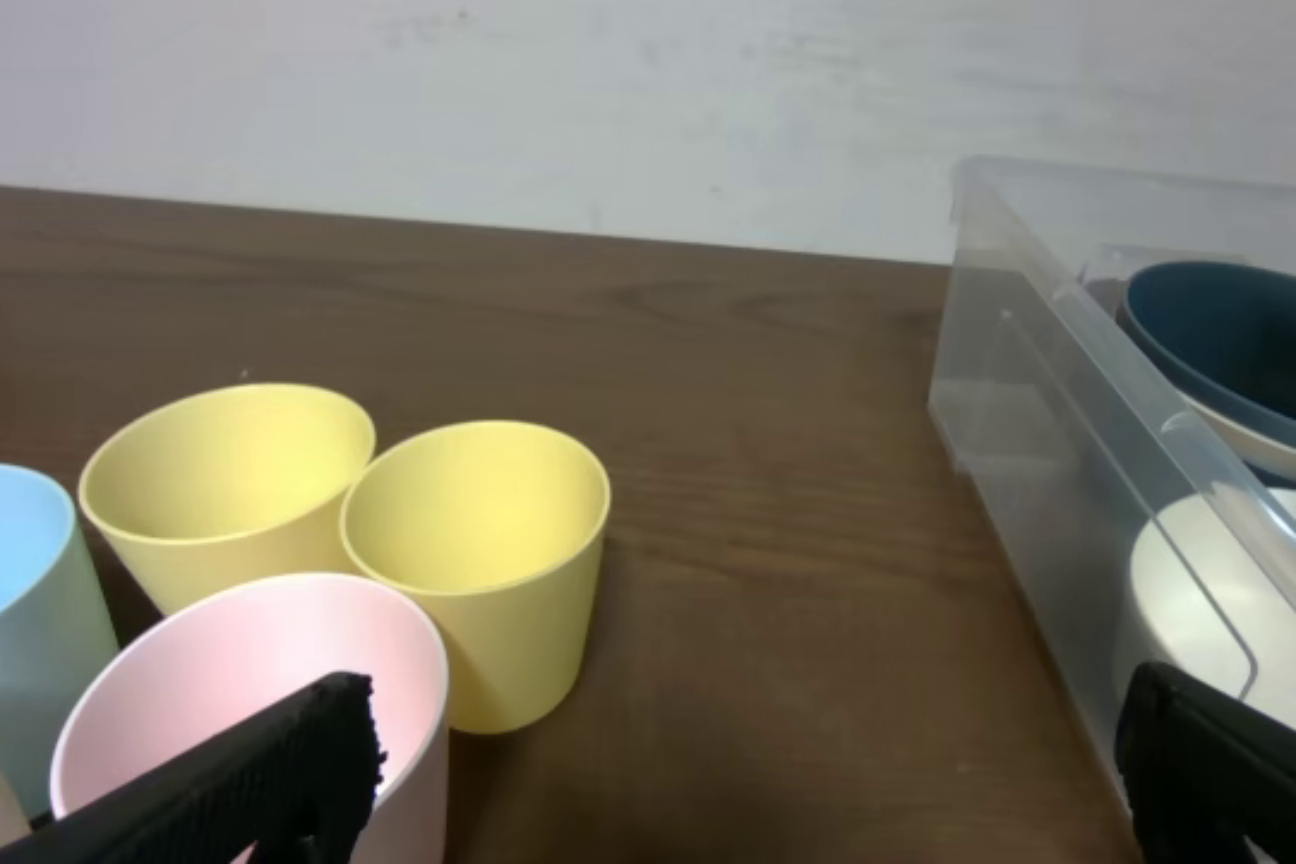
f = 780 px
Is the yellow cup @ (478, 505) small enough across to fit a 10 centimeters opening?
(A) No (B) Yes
(B)
